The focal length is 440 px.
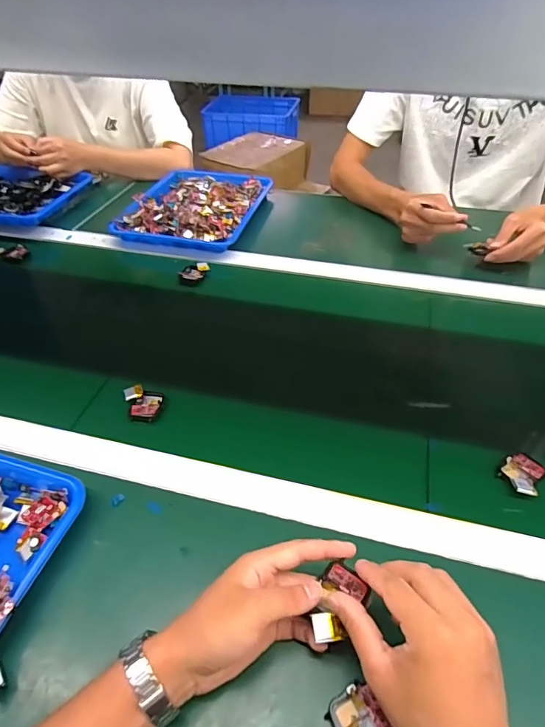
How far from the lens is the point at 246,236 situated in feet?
3.011

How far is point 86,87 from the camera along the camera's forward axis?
102.6cm

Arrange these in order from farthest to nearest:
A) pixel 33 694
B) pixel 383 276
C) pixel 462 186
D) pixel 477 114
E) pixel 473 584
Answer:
pixel 462 186, pixel 477 114, pixel 383 276, pixel 473 584, pixel 33 694

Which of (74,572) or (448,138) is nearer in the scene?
(74,572)

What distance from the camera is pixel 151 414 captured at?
0.526 metres

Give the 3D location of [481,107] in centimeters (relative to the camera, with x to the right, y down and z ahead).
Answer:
(38.9, -47.7, 83.6)

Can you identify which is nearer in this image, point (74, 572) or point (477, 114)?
point (74, 572)

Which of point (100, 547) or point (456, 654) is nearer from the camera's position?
point (456, 654)

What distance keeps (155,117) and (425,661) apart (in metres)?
1.089

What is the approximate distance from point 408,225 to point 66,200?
654 mm

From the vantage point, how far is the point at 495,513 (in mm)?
470

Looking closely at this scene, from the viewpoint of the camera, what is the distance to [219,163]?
7.282ft

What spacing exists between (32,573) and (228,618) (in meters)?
0.192

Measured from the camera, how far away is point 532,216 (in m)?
0.718

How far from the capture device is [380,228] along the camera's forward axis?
857mm

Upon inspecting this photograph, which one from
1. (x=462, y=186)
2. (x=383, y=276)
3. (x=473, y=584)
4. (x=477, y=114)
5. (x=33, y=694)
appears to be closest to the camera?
(x=33, y=694)

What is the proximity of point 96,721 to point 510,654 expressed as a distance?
0.312 m

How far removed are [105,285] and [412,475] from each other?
0.962 metres

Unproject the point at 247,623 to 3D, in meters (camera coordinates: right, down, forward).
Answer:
(-0.017, 0.176, 0.299)

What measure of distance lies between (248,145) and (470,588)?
2.384 meters

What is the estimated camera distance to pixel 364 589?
13.17 inches

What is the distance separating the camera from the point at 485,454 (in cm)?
48.1

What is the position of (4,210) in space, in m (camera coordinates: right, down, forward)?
(-0.502, -0.288, 0.831)
